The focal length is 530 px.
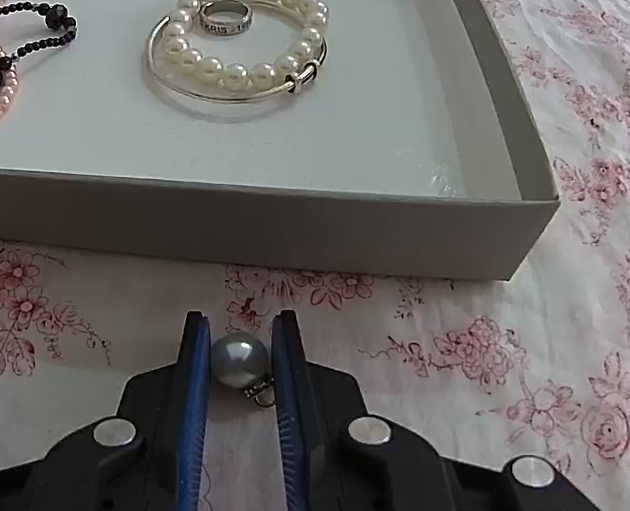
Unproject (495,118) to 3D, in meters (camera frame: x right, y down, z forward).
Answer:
(0.058, -0.042, 0.159)

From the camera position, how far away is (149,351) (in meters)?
0.128

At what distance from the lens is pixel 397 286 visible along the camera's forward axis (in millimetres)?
146

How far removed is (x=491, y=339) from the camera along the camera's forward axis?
139mm

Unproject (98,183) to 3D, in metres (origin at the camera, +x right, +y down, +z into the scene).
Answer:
(-0.048, -0.015, 0.111)

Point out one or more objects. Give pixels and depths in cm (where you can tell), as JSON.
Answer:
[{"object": "grey pearl earring", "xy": [241, 360], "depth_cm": 12.3}, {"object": "white pearl bracelet", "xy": [243, 51]}, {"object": "black bead bracelet", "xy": [1, 42]}]

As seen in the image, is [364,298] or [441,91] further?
[441,91]

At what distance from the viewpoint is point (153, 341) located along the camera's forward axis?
0.423 ft

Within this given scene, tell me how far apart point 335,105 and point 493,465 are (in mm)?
127

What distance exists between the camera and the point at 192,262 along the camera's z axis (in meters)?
0.142

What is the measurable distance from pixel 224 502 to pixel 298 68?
142 millimetres

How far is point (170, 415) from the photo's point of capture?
0.086m

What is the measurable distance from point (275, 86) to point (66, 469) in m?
0.145

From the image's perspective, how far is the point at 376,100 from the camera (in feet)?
0.610

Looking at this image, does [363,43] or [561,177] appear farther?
[363,43]

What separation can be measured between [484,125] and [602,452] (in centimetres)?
10.8

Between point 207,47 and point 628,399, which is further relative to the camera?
point 207,47

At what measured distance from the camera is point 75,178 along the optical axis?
110 mm
